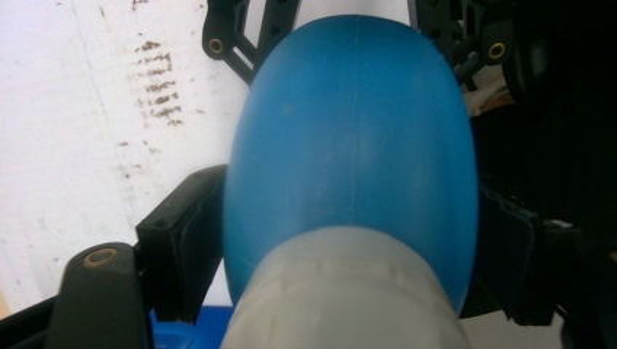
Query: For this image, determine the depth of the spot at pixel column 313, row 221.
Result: Maybe 68 mm.
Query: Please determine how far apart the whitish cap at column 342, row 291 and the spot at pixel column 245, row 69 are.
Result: Estimated: 93 mm.
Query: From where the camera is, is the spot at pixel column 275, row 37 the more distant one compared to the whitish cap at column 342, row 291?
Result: Yes
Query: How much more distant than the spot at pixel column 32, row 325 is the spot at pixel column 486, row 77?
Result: Around 648 mm, I think.
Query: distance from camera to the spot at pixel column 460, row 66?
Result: 91 mm.
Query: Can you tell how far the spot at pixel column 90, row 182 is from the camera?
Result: 315 mm.
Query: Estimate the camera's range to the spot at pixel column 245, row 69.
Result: Roughly 117 mm.
